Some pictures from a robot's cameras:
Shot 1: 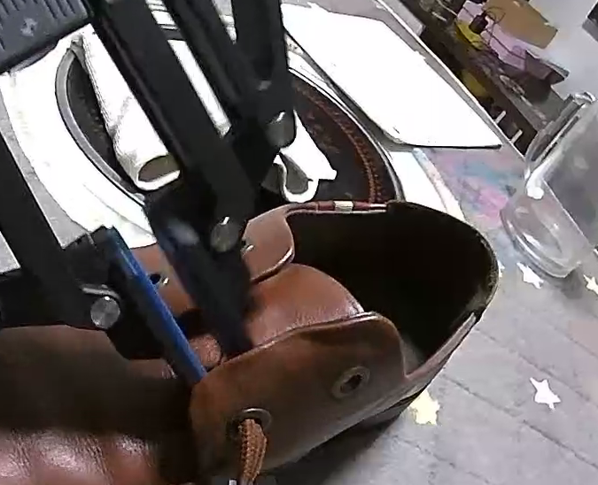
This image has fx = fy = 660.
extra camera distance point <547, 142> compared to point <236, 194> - 35.4 cm
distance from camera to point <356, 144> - 46.9 cm
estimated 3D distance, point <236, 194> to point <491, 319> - 27.2 cm
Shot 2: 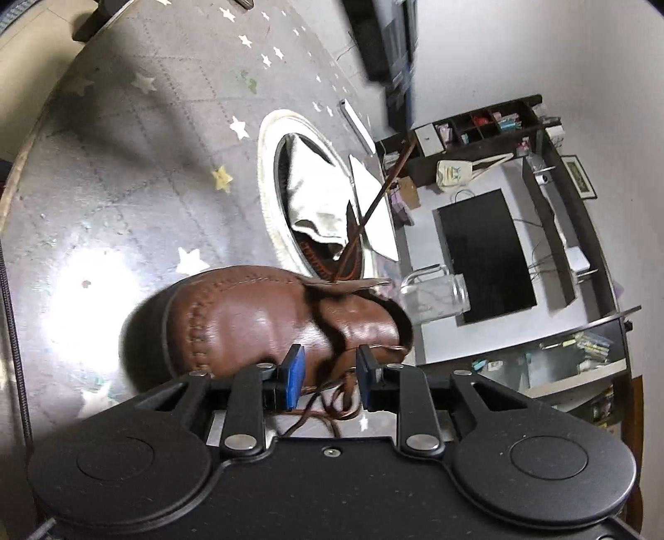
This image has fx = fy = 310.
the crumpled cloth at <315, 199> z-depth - 36.1 cm
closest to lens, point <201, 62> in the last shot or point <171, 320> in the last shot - point <171, 320> in the last shot
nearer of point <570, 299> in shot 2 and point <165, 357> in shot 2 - point <165, 357> in shot 2
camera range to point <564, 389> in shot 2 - 142.4 cm
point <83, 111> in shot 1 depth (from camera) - 34.1 cm
